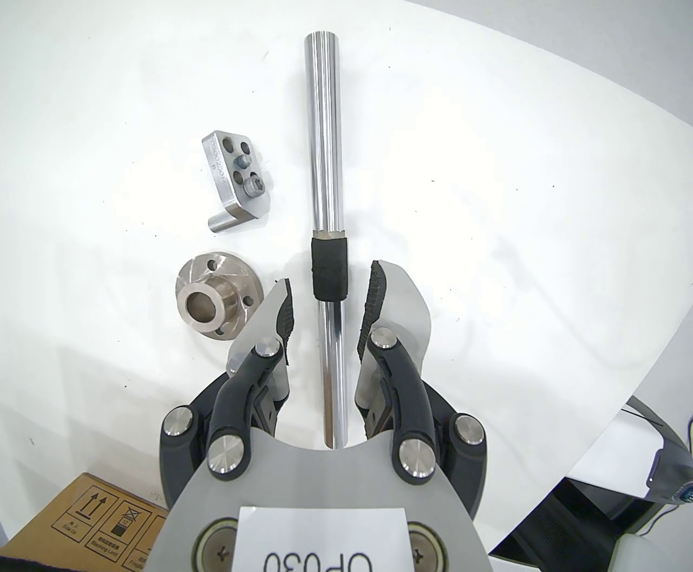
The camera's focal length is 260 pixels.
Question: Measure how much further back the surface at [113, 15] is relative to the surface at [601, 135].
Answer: 27mm

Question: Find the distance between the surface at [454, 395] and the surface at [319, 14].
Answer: 228mm

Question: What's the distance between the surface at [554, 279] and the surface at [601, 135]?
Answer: 76mm

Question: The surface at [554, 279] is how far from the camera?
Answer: 133mm

